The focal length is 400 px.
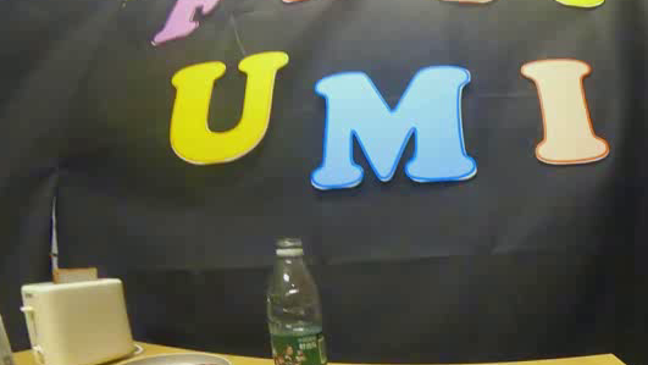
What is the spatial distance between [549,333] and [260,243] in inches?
26.01

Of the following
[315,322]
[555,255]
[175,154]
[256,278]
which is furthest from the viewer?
[175,154]

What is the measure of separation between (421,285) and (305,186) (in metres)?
0.345

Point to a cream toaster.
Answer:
[77, 325]

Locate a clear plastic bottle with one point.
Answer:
(298, 331)

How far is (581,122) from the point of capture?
0.760 meters

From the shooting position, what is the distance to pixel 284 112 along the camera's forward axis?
3.083ft

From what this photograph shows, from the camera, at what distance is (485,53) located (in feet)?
2.857

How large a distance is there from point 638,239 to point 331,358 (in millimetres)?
743

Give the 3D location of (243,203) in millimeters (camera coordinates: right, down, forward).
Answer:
(-185, 45, 901)

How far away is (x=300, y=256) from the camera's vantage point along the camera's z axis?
0.470m

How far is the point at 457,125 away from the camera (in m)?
0.835

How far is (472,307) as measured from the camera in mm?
726

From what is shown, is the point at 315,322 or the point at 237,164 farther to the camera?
the point at 237,164

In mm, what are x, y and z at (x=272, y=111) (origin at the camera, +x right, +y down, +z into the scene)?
(-132, -192, 948)

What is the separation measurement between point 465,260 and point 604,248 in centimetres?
30.9

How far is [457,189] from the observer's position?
79.7 cm

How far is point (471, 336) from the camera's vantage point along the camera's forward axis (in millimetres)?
710

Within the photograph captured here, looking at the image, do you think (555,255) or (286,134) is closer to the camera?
(555,255)
